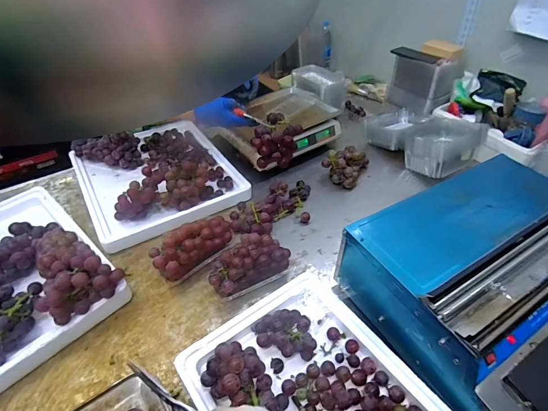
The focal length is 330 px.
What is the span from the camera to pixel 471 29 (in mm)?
1176

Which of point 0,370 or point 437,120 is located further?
point 437,120

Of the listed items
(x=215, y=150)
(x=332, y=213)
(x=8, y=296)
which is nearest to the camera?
(x=8, y=296)

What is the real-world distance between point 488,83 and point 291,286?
96.0cm

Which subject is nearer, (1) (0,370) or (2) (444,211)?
(1) (0,370)

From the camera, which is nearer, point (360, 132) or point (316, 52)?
point (360, 132)

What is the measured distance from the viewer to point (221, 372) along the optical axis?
478 millimetres

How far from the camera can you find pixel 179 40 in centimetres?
153.9

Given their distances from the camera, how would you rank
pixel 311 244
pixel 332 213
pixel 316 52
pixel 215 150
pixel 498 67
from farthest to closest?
pixel 316 52, pixel 498 67, pixel 215 150, pixel 332 213, pixel 311 244

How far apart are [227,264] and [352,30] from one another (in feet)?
5.157

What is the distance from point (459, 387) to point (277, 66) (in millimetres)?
1618

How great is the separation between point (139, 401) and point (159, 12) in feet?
4.958

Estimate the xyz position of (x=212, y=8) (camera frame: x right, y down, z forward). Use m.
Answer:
(-0.268, -0.869, 1.471)

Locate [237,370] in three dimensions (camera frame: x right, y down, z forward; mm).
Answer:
(-52, 236, 472)

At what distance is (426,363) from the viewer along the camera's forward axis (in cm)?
53.4

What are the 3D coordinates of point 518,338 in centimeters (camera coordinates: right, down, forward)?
(37.9, 20.6, 50.3)

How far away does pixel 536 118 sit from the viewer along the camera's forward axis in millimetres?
975

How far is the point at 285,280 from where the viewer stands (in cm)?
72.0

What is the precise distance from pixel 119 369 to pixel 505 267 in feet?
2.238

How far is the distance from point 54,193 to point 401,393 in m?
0.977

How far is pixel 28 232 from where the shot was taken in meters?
0.719

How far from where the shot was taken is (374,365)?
555 mm

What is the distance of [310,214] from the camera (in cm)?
89.7
